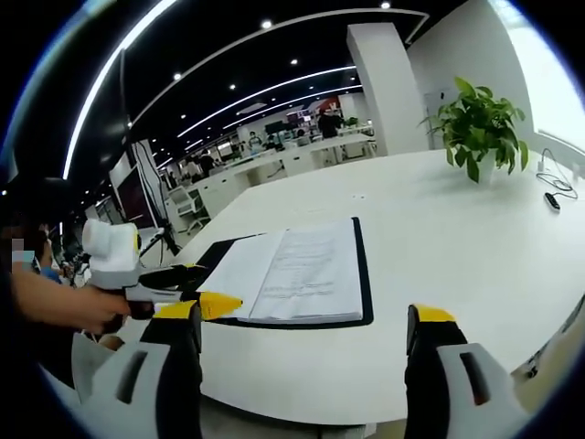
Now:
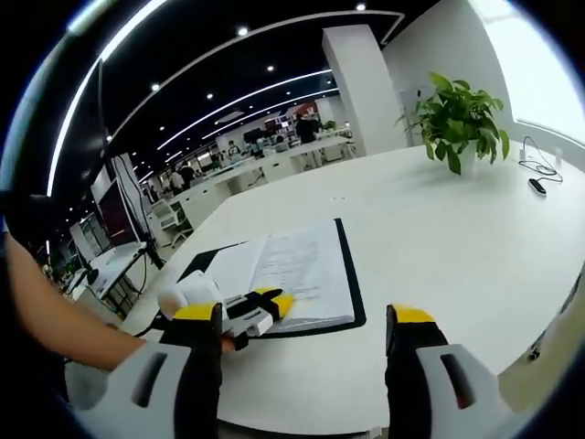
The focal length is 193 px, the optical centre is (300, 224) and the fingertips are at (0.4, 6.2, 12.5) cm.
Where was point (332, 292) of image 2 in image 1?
[343, 289]
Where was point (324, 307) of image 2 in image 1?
[334, 303]
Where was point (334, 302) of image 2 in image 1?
[344, 298]
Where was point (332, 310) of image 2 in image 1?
[342, 306]
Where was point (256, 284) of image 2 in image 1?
[271, 276]
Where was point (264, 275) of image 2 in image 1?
[279, 267]
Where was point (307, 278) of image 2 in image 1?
[321, 273]
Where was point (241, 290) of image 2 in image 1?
[256, 280]
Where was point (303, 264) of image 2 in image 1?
[317, 260]
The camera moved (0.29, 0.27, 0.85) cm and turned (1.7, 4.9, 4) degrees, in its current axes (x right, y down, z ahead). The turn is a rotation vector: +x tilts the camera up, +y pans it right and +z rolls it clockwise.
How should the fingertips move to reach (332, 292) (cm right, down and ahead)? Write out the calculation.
Same point in image 1: (343, 289)
Lens distortion: small
Without the rotation = (343, 289) rotated by (-1.7, -4.9, -4) degrees = (331, 292)
Parallax in x = 331 - 332 = -1 px, too small to triangulate
Estimated depth ≈ 28.0 cm
Right of the camera ≈ 4.9 cm
Down from the camera ≈ 10.4 cm
Offset = (right, down, depth) - fingertips = (4.9, 10.4, 28.0) - (0.4, 6.2, 12.5) = (4.5, 4.2, 15.5) cm
Is that point where the fingertips would close? no
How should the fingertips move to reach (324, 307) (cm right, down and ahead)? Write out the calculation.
Same point in image 1: (334, 303)
Lens distortion: small
Without the rotation = (334, 303) rotated by (-1.7, -4.9, -4) degrees = (323, 307)
Parallax in x = 323 - 324 = -1 px, too small to triangulate
Estimated depth ≈ 25.8 cm
Right of the camera ≈ 3.4 cm
Down from the camera ≈ 11.9 cm
Offset = (right, down, depth) - fingertips = (3.4, 11.9, 25.8) - (0.4, 6.2, 12.5) = (3.0, 5.7, 13.3) cm
Is that point where the fingertips would close? no
